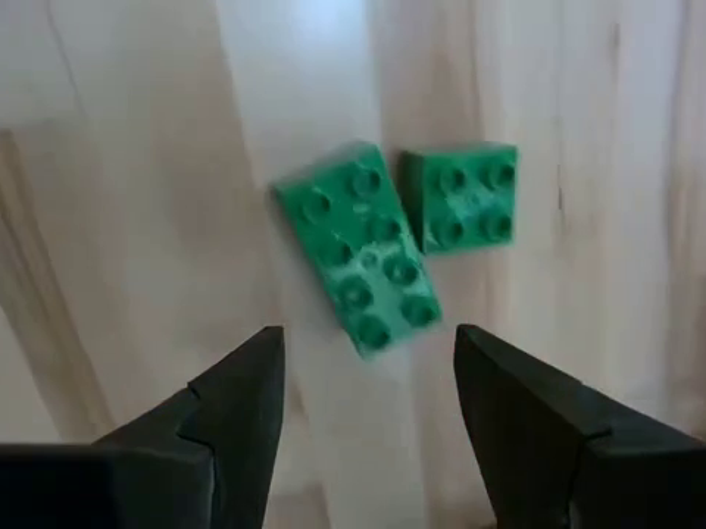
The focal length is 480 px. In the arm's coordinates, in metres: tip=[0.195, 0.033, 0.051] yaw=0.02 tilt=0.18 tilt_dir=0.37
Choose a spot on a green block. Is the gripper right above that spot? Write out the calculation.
Green block: at (339, 200)
Spot straight below the gripper: (333, 284)
Gap right in the image ≈ 0.002 m
Gap up in the image ≈ 0.027 m
Image right, in the arm's axes = (cos(yaw), sin(yaw)) = (cos(0.02), sin(0.02)) = (1.000, 0.020)
Image up, in the arm's axes = (-sin(yaw), cos(yaw)) = (-0.020, 1.000)
Move = gap right × image right + gap up × image up = 0.002 × (1.000, 0.020) + 0.027 × (-0.020, 1.000) = (0.001, 0.027) m
New position = tip + move = (0.195, 0.033) + (0.001, 0.027) = (0.196, 0.060) m
Distance to move = √(0.001² + 0.027²) = 0.027 m
Lined up (within 0.02 m)? 0.027 ≥ 0.02, so no
